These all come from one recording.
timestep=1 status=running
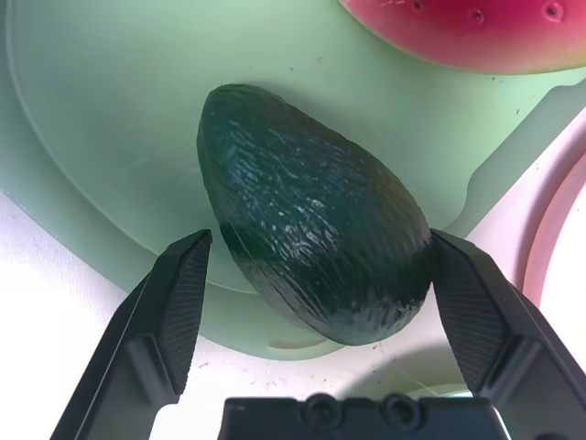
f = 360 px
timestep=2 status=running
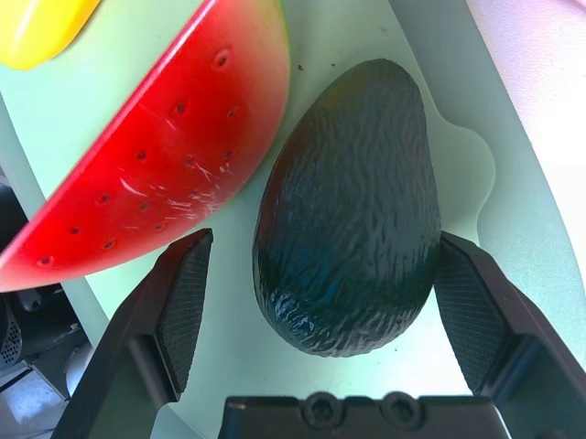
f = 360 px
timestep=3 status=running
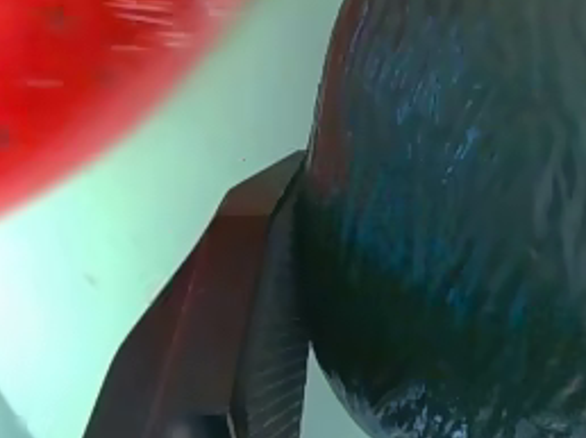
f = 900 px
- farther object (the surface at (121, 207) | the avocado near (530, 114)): the surface at (121, 207)
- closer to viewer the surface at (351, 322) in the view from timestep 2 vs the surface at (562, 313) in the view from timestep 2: the surface at (351, 322) in the view from timestep 2
